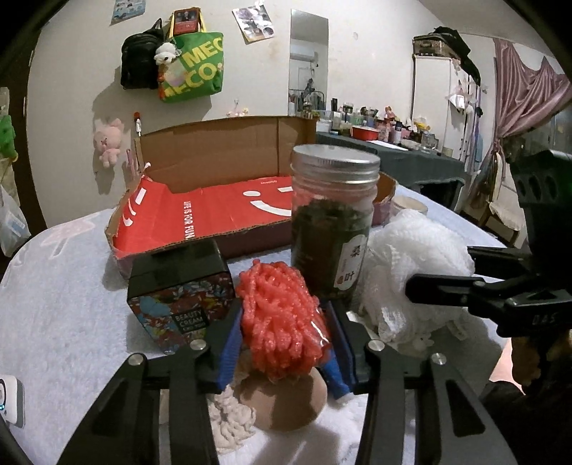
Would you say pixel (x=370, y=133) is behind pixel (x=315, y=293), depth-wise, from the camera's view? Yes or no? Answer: Yes.
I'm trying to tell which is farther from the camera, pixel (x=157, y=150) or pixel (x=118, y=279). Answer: pixel (x=157, y=150)
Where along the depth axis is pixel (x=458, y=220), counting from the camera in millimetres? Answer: 348
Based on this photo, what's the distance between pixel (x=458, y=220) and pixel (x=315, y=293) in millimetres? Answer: 394
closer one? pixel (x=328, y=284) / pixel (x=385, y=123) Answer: pixel (x=328, y=284)
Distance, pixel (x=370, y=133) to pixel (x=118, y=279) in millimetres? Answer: 1305
